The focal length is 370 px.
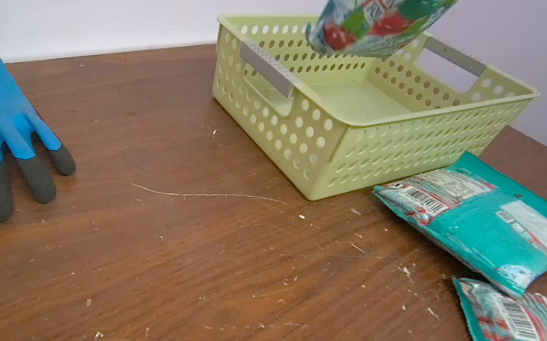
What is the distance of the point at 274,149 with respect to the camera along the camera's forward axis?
0.382 meters

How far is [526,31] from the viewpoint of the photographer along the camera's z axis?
2.217 feet

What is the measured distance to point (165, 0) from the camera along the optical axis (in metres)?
0.543

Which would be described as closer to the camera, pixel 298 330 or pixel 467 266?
pixel 298 330

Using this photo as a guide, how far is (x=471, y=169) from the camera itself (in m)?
0.478

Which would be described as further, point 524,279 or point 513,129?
point 513,129

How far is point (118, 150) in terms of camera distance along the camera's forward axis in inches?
13.14

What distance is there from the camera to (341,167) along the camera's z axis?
1.155ft

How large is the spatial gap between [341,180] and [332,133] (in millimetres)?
61

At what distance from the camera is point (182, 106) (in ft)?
1.415

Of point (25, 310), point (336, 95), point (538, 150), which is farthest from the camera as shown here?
point (538, 150)

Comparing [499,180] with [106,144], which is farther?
[499,180]

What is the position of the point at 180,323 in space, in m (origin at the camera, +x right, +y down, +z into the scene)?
(-0.059, 0.092, 0.224)

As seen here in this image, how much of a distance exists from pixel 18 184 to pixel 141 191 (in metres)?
0.101

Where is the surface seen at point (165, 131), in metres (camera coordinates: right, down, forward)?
(-0.113, -0.038, 0.380)

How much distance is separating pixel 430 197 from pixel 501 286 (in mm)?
85

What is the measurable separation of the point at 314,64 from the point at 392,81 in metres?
0.121

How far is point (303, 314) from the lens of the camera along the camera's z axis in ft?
0.871

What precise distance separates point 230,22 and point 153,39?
0.594 feet

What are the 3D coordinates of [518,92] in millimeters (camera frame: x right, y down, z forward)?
(255, -75, 505)

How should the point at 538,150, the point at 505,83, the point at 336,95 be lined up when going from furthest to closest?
1. the point at 538,150
2. the point at 336,95
3. the point at 505,83

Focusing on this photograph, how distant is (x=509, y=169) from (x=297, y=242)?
35.0cm

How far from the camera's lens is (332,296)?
287 mm
